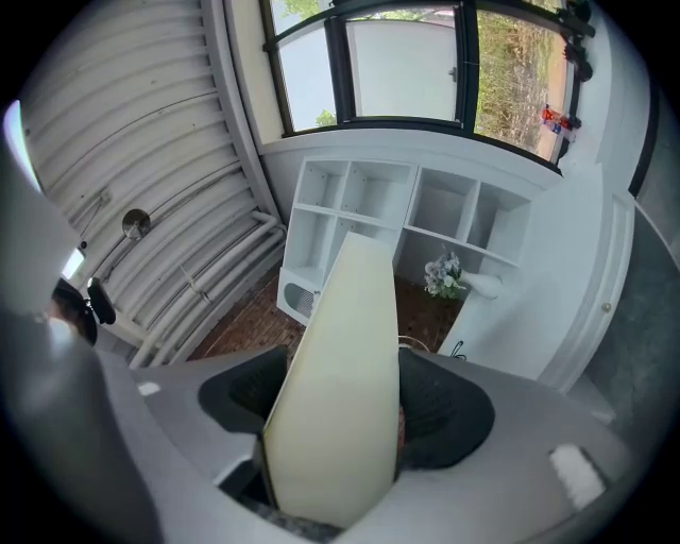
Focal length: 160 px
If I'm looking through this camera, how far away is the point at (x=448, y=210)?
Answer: About 30.7 inches
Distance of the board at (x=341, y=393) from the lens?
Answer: About 2.7 inches
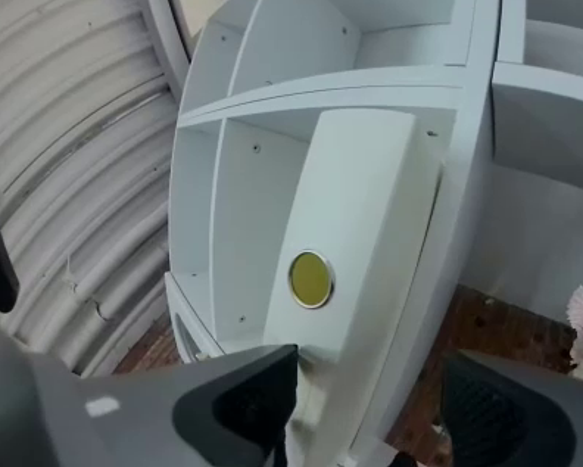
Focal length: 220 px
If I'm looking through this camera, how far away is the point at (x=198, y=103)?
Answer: About 20.7 inches
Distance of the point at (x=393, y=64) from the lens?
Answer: About 13.1 inches
